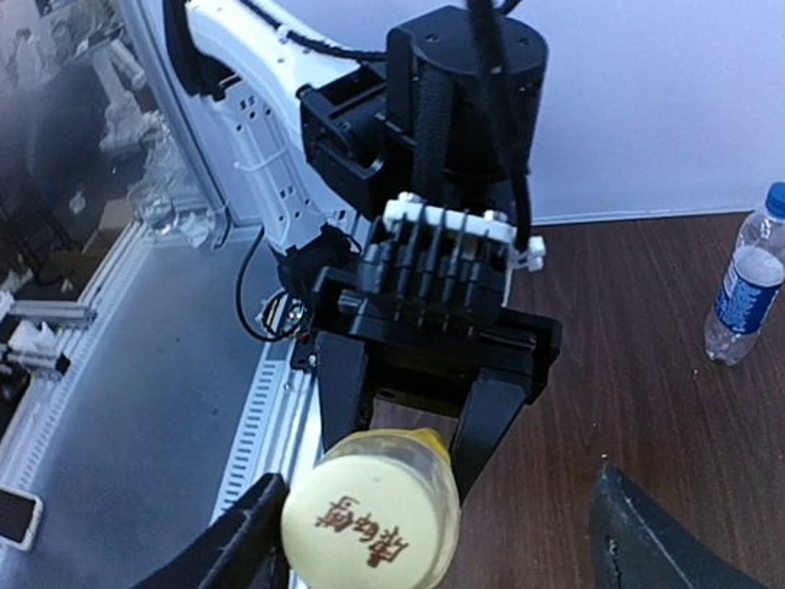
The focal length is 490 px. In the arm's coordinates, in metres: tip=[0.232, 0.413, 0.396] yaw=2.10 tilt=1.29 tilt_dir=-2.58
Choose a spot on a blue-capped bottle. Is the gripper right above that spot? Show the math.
Blue-capped bottle: at (768, 236)
Where the gripper would land: (442, 501)
Error right in the picture ≈ 0.282 m
Error up in the picture ≈ 0.254 m
Picture right, in the arm's axes = (cos(yaw), sin(yaw)) = (cos(2.10), sin(2.10)) = (-0.505, 0.863)
Picture up, in the arm's axes = (-sin(yaw), cos(yaw)) = (-0.863, -0.505)
Move = error right × picture right + error up × picture up = 0.282 × (-0.505, 0.863) + 0.254 × (-0.863, -0.505) = (-0.362, 0.115) m
New position = tip + move = (0.232, 0.413) + (-0.362, 0.115) = (-0.130, 0.528) m
Length of the move = √((-0.362)² + 0.115²) = 0.380 m
Lined up (within 0.02 m)? 0.380 ≥ 0.02, so no
